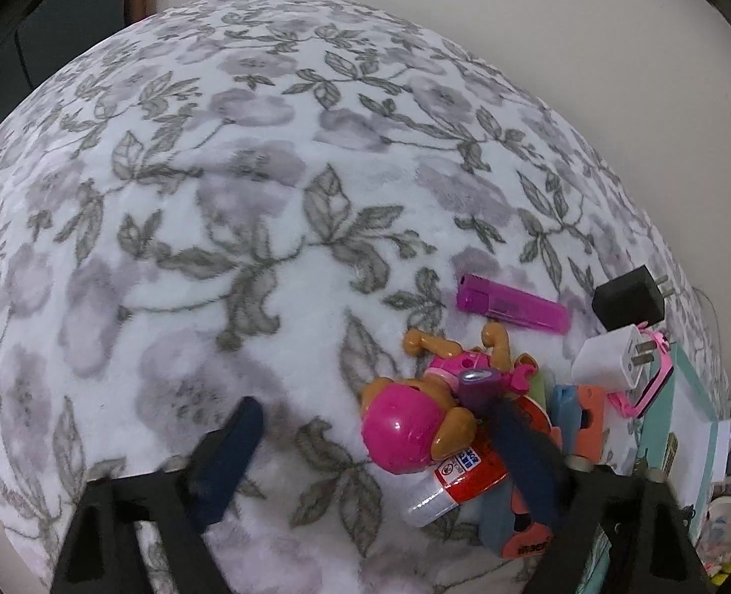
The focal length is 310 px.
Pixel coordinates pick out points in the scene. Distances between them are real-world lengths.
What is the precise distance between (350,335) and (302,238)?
55 mm

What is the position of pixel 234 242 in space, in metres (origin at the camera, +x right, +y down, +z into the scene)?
(-0.065, -0.028, 0.143)

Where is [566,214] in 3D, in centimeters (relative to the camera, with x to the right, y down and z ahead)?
(17.3, -7.5, 21.9)

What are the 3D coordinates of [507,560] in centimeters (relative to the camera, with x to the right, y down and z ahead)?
(8.0, 14.9, 11.3)

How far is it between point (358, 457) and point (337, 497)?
0.069 feet

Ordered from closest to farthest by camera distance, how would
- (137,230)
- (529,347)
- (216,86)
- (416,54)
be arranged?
(137,230) → (529,347) → (216,86) → (416,54)

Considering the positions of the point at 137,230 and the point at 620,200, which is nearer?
the point at 137,230

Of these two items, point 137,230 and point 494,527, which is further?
point 137,230

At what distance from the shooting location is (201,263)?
5.34 inches

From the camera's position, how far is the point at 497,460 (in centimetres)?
10.5

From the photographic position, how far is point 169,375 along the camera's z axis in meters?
0.12

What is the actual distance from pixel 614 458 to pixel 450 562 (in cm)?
15.2

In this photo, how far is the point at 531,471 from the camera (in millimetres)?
70

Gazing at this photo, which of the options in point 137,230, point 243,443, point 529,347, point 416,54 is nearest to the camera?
point 243,443

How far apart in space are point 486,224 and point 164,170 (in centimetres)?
20.8

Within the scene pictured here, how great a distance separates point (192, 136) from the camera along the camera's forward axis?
0.531ft

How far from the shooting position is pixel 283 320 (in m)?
0.14

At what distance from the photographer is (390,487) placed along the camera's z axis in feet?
0.39

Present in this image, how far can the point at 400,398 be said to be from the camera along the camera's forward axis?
0.10m

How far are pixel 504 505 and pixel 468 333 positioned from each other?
0.09 meters

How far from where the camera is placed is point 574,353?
171 mm

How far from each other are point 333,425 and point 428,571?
9.4 centimetres
